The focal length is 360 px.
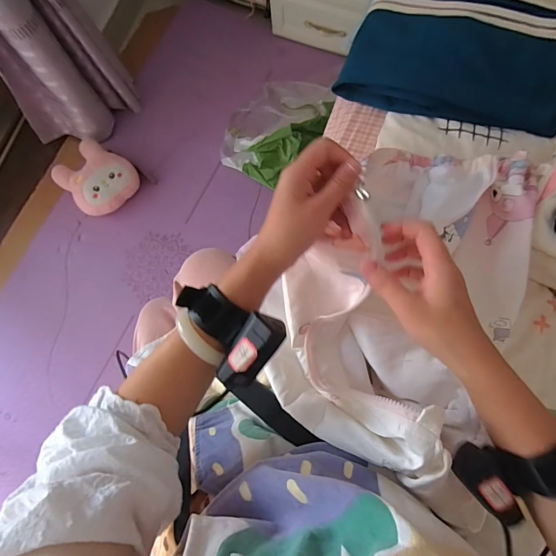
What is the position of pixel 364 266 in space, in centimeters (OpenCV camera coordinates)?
(7.4, -0.9, 30.4)

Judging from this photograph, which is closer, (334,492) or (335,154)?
(334,492)

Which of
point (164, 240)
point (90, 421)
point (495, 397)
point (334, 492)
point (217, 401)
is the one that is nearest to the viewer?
point (334, 492)

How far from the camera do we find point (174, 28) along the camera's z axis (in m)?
1.336

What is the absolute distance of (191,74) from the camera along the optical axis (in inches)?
50.01

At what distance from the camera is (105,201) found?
1.106 meters

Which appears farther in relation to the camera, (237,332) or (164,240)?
(164,240)

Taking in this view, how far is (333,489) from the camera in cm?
23.9

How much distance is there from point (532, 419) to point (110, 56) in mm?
1336

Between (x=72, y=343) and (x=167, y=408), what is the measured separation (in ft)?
2.933

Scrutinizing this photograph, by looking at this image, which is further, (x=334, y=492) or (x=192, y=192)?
(x=192, y=192)

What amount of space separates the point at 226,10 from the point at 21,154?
0.829 meters

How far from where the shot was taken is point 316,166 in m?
0.320

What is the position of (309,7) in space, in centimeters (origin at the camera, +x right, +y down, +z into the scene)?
(10.1, -81.3, 114.1)

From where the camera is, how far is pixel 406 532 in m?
0.187

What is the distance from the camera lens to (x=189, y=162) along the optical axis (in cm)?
117.0

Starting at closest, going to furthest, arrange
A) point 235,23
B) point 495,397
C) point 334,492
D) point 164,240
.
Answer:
1. point 334,492
2. point 495,397
3. point 164,240
4. point 235,23

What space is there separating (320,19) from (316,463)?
4.217 ft

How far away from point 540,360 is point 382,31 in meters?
0.578

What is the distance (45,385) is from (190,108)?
0.949 metres

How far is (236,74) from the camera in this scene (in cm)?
124.5

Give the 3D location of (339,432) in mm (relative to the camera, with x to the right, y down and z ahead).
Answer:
(59, 148, 330)

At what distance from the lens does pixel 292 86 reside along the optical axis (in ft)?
3.944
